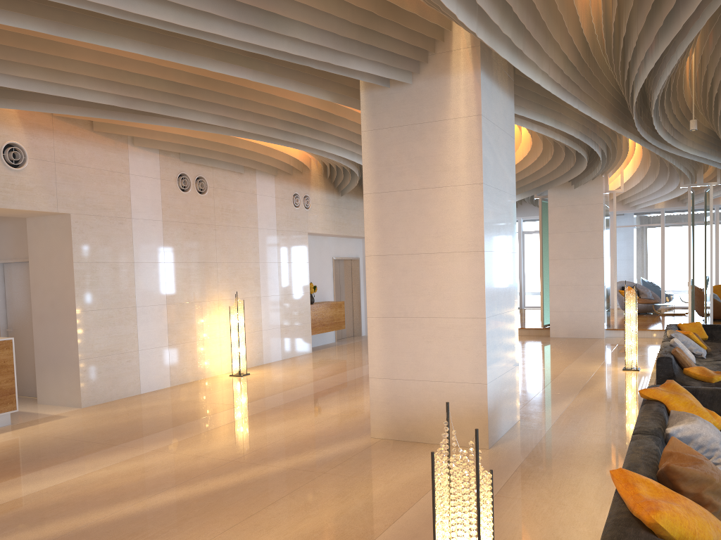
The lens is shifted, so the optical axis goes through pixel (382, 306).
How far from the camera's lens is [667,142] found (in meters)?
9.25

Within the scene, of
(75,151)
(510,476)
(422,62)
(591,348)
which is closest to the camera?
(510,476)

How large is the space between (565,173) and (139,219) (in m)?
8.68

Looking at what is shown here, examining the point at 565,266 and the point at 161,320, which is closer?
the point at 161,320

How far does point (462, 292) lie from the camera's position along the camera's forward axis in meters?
5.92

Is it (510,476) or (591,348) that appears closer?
(510,476)

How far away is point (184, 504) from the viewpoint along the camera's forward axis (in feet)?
15.5

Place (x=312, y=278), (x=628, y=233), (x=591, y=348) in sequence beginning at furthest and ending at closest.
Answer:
1. (x=628, y=233)
2. (x=312, y=278)
3. (x=591, y=348)

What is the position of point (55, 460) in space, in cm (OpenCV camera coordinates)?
(-311, 148, 596)

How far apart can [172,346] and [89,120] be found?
3.51 metres

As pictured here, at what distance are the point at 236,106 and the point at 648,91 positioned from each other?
15.9 ft

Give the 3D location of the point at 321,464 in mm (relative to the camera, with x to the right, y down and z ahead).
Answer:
(-545, 1423, 5601)

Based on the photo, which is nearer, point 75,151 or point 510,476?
point 510,476

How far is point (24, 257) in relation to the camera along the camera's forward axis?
9.00 meters

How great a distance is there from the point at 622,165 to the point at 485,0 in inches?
440

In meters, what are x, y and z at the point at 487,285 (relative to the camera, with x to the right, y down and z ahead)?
(0.99, -0.19, 5.89)

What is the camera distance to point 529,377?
383 inches

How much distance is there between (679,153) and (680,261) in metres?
11.4

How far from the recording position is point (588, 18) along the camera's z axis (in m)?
6.25

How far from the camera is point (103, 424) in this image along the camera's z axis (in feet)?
24.3

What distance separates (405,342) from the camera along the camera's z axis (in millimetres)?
6212

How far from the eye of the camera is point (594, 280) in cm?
1454

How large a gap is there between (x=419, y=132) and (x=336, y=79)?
112 cm
